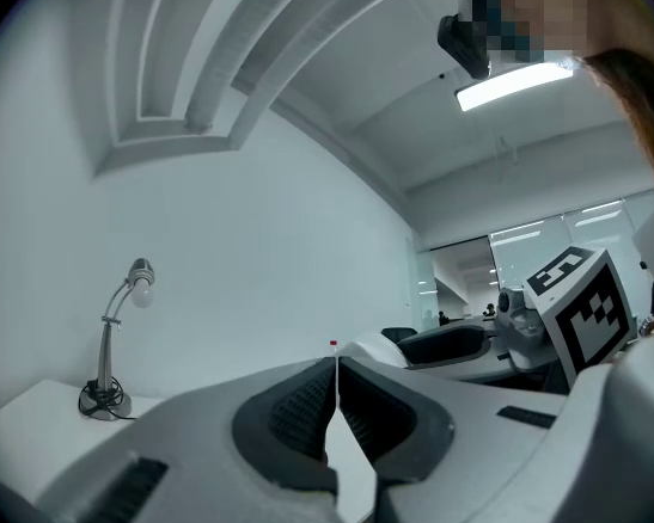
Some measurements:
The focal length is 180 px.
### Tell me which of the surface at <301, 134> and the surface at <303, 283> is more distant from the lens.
The surface at <301, 134>

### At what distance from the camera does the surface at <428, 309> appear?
Roughly 2.033 m

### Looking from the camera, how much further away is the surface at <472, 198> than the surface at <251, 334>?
Roughly 1.433 m

